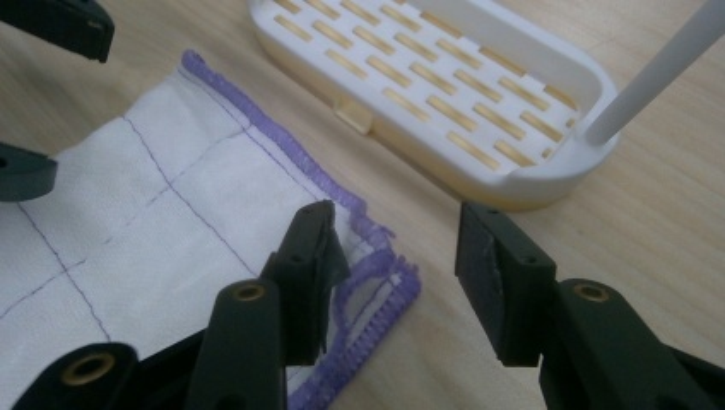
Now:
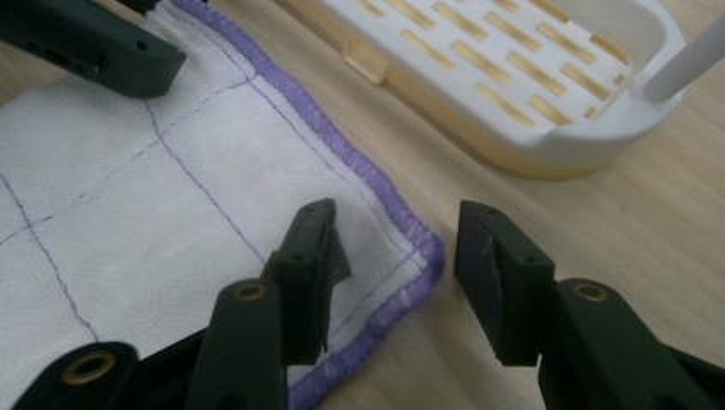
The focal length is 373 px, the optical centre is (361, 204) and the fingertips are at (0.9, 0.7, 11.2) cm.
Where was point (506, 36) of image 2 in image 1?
[473, 90]
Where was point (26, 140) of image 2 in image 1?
[58, 196]
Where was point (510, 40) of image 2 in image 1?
[476, 93]
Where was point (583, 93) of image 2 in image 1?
[540, 136]
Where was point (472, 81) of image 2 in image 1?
[445, 130]
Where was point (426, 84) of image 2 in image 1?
[407, 134]
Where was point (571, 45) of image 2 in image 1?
[528, 95]
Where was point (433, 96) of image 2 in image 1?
[413, 144]
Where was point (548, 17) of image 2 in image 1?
[507, 72]
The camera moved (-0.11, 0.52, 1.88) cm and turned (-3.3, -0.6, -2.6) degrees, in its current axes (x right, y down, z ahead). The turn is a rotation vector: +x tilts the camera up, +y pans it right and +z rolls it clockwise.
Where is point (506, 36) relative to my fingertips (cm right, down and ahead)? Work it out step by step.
In image 1: (473, 90)
Lens distortion: small
Without the rotation = (473, 90) rotated by (3.3, 0.6, 2.6) degrees = (485, 71)
Shift in y = 71 − 36 = 35 px
Pixels from centre = 71 − 204 = -133 px
Depth = (focal length × move down − pixels from centre × move ahead) / shift = (373 × 0.52 − (-133) × 1.88) / 35 = (193.96 − (-250.04)) / 35 = 444 / 35 = 12.7 cm
Right of the camera = (x − centre x) × depth / focal length = (506 − 361) × 12.7 / 373 = 4.9 cm
Down from the camera = (y − centre y) × depth / focal length = (36 − 204) × 12.7 / 373 = -5.7 cm
From the fingertips = (right, down, depth) − fingertips = (4.9, -5.7, 12.7) − (0.9, 0.7, 11.2) = (4.0, -6.4, 1.5) cm
Would the fingertips close on that exact spot? no
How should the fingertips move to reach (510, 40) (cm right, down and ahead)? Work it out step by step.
In image 1: (476, 93)
Lens distortion: small
Without the rotation = (476, 93) rotated by (3.3, 0.6, 2.6) degrees = (488, 74)
Shift in y = 74 − 40 = 34 px
Pixels from centre = 74 − 204 = -130 px
Depth = (focal length × move down − pixels from centre × move ahead) / shift = (373 × 0.52 − (-130) × 1.88) / 34 = (193.96 − (-244.4)) / 34 = 438.36 / 34 = 12.9 cm
Right of the camera = (x − centre x) × depth / focal length = (510 − 361) × 12.9 / 373 = 5.2 cm
Down from the camera = (y − centre y) × depth / focal length = (40 − 204) × 12.9 / 373 = -5.7 cm
From the fingertips = (right, down, depth) − fingertips = (5.2, -5.7, 12.9) − (0.9, 0.7, 11.2) = (4.3, -6.4, 1.7) cm
Would the fingertips close on that exact spot? no
